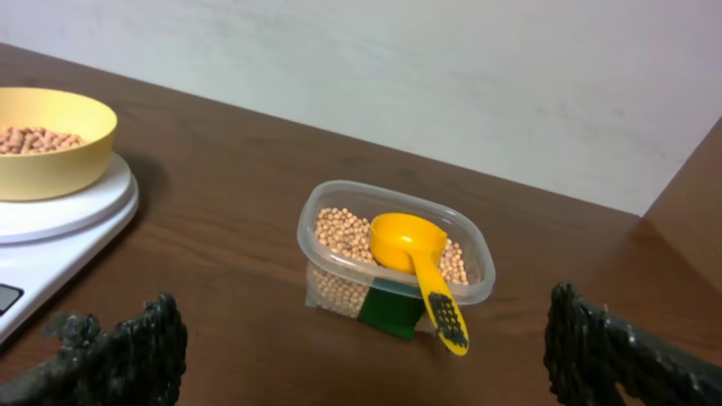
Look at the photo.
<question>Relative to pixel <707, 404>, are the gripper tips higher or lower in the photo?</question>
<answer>In the photo, the gripper tips appear higher than pixel <707, 404>.</answer>
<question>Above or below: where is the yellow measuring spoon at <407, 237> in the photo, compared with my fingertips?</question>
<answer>The yellow measuring spoon at <407, 237> appears above the fingertips in the photo.</answer>
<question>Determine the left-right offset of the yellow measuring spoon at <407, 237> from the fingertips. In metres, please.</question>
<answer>I'd say 0.042 metres to the right.</answer>
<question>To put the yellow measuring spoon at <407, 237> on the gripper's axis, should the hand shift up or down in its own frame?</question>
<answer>Shift down.</answer>
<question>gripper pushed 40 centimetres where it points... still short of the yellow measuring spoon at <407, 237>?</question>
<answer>no</answer>
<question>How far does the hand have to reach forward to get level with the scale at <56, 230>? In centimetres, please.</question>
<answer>Something like 15.6 centimetres.</answer>
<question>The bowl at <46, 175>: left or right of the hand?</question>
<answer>It's left for the bowl at <46, 175>.</answer>
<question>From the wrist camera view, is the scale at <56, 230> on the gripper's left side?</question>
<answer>yes</answer>
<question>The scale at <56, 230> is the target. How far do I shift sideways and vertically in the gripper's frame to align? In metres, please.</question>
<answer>Move the gripper 0.218 metres to the left and 0.057 metres down.</answer>
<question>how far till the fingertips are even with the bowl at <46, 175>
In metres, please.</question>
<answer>The bowl at <46, 175> is 0.163 metres ahead.</answer>
